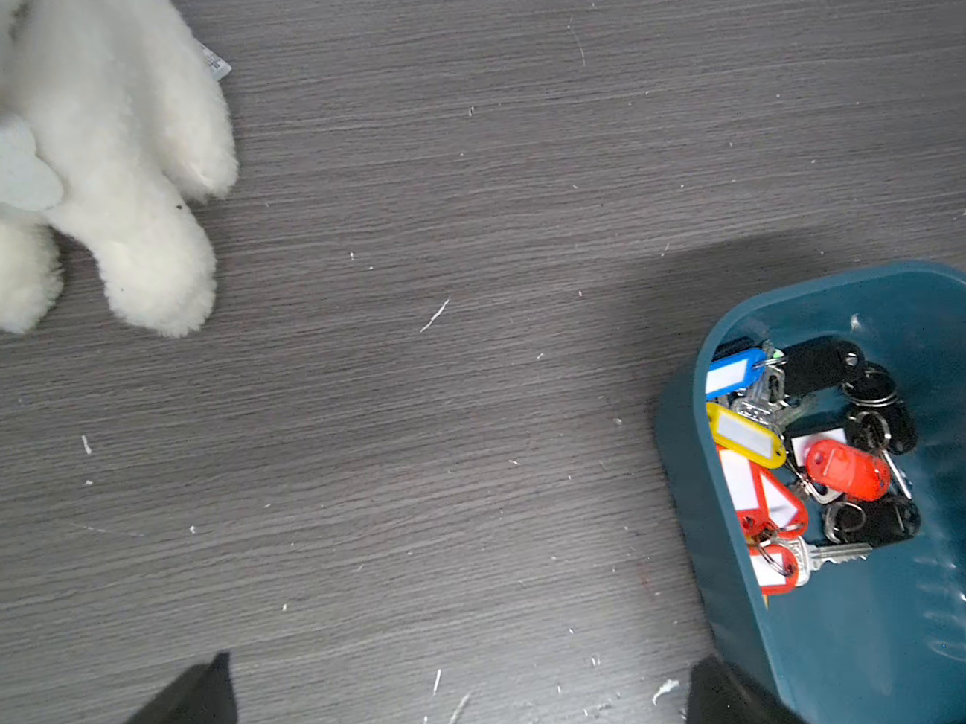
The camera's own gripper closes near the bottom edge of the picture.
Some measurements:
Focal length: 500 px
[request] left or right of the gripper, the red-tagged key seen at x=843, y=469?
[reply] The answer is right.
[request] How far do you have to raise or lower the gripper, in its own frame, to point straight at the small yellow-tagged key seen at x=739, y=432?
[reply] Shift 3.6 cm down.
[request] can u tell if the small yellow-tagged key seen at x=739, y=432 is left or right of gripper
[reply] Should be right.
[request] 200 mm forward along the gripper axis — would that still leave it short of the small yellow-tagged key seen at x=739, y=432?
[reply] no
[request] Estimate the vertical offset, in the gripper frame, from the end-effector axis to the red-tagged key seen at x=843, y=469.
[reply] The gripper should go 5.4 cm down.
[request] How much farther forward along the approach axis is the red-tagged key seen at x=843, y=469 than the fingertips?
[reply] Around 15.7 cm forward.
